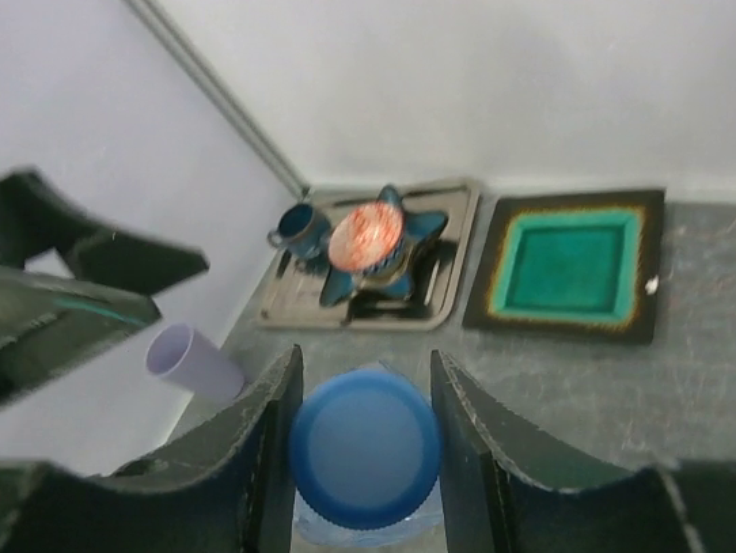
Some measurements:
[request] Depth-wise, which is further back, the surface at (436, 37) or the surface at (126, 391)?
[reply] surface at (126, 391)
[request] Depth-wise, which is further back, the surface at (360, 447) or the surface at (467, 254)?
[reply] surface at (467, 254)
[request] Depth-wise, which is further back, the surface at (37, 385) or the surface at (356, 484)?
[reply] surface at (37, 385)
[request] distance from camera to the surface at (356, 80), in centimeters?
[reply] 74.5
[request] Q: distance between the surface at (467, 254) and the surface at (356, 484), in centimeters?
[reply] 64.2
